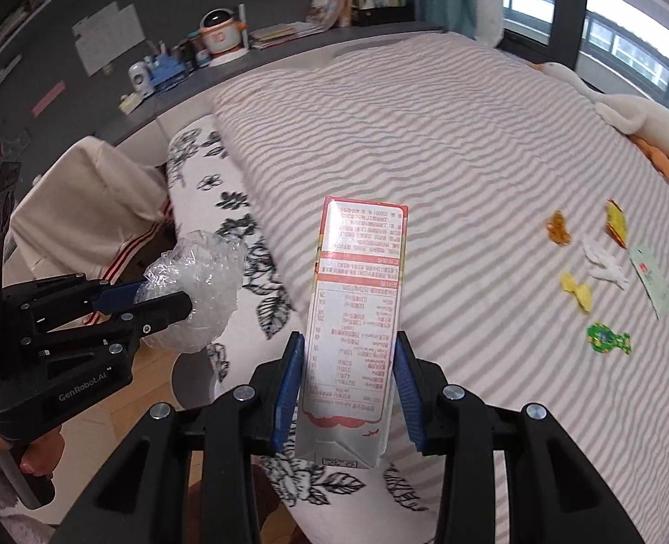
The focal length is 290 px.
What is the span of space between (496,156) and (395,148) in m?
0.20

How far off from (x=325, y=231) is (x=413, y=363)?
0.06 m

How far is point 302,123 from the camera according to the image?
1.679ft

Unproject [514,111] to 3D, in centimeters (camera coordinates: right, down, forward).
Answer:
(46.1, -41.6, 53.6)

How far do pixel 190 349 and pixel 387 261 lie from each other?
0.457ft

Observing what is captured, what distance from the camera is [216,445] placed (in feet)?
0.18

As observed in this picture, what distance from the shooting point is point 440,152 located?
18.36 inches

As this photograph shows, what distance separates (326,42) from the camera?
80.8 centimetres

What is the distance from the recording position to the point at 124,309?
119 mm

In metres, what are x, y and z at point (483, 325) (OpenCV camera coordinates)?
(0.161, 0.058, 0.274)

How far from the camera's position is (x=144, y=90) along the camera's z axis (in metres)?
0.79

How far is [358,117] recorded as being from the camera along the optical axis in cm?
53.0

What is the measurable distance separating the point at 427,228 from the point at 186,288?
0.31 meters

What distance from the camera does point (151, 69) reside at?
2.444ft

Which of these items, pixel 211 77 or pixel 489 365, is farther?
pixel 211 77

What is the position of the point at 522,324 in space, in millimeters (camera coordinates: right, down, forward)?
(221, 63, 279)

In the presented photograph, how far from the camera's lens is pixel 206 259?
6.46 inches

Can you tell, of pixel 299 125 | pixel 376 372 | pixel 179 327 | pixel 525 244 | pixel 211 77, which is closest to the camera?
pixel 376 372

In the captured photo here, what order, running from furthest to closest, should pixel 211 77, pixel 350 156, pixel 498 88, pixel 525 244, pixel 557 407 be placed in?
pixel 211 77
pixel 498 88
pixel 350 156
pixel 525 244
pixel 557 407

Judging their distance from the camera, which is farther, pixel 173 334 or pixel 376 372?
pixel 173 334

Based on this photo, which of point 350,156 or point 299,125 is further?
point 299,125

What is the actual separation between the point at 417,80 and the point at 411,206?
1.684 feet

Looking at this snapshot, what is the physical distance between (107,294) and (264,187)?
347 millimetres
